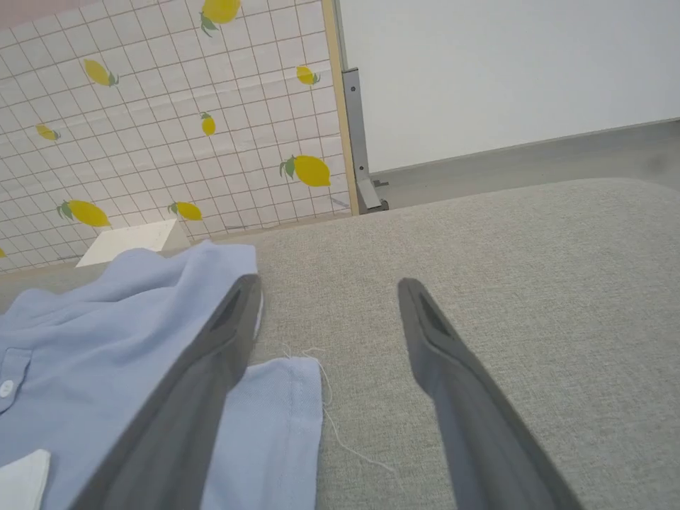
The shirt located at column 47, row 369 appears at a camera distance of 25 cm.
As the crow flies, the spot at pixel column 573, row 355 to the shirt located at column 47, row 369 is 36 cm.
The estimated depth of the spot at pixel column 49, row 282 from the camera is 35 cm.
